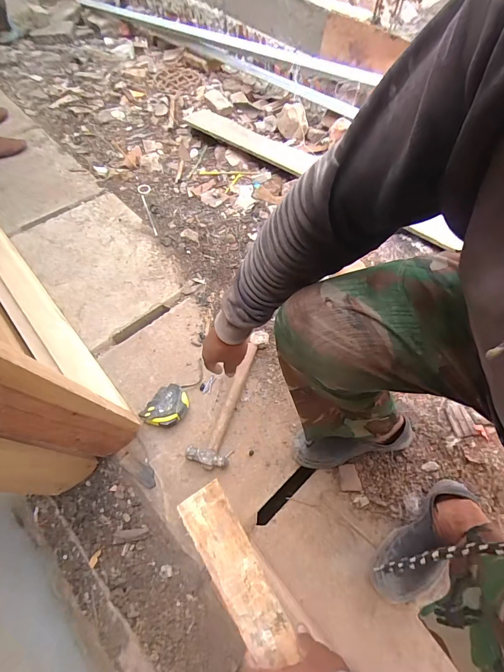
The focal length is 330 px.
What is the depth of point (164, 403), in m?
0.81
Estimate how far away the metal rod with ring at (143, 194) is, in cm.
123.9
